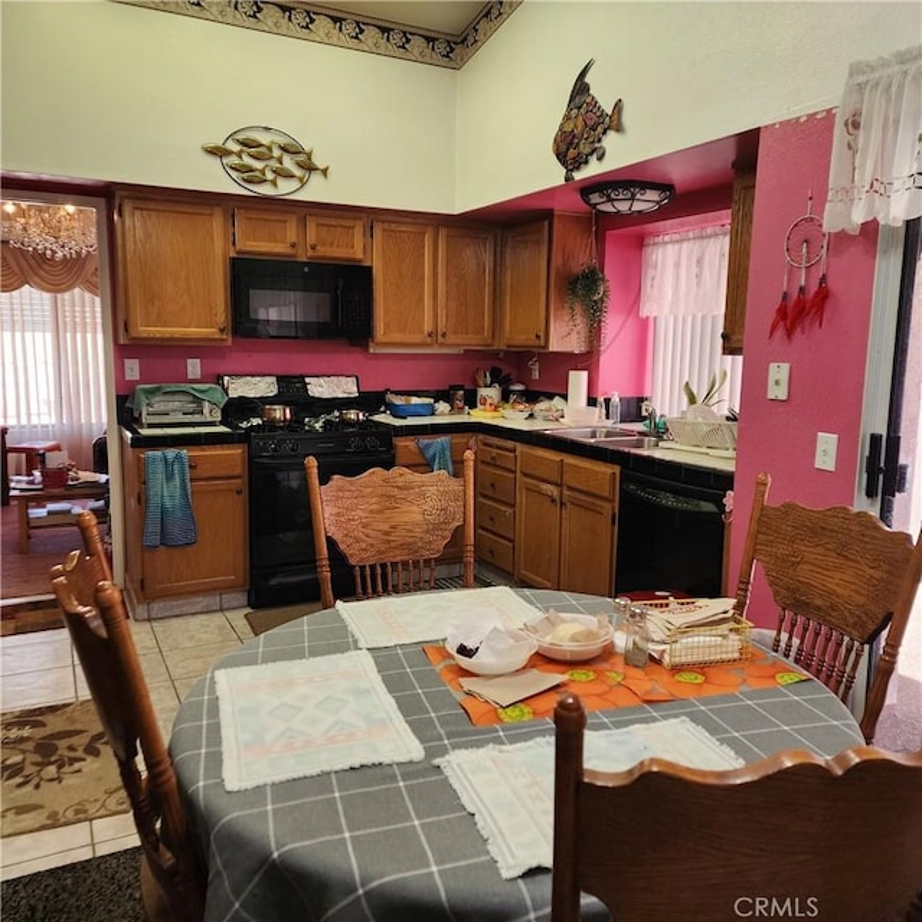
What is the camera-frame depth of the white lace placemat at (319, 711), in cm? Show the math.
Edges: (222, 779), (421, 745)
Actual size across the line of sight ≈ 32.7 cm
Size in pixels = sqrt((421 - 222)^2 + (779 - 745)^2) = 202 px
Focal length ≈ 760 px
Distance = focal length * actual size / size in pixels = 760 * 32.7 / 202 = 123.0 cm
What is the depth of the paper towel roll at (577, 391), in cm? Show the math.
Edges: (578, 369), (577, 407)
Actual size across the line of sight ≈ 22.6 cm
Size in pixels = sqrt((578 - 577)^2 + (407 - 369)^2) = 38 px
Distance = focal length * actual size / size in pixels = 760 * 22.6 / 38 = 452.0 cm
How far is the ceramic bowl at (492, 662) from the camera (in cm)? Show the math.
Edges: (450, 653), (535, 650)
Actual size across the line of sight ≈ 15.6 cm
Size in pixels = sqrt((535 - 450)^2 + (653 - 650)^2) = 85 px
Distance = focal length * actual size / size in pixels = 760 * 15.6 / 85 = 139.5 cm
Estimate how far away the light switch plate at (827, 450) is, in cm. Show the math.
Edges: (828, 433), (824, 471)
Actual size across the line of sight ≈ 12.3 cm
Size in pixels = sqrt((828 - 824)^2 + (471 - 433)^2) = 38 px
Distance = focal length * actual size / size in pixels = 760 * 12.3 / 38 = 246.0 cm
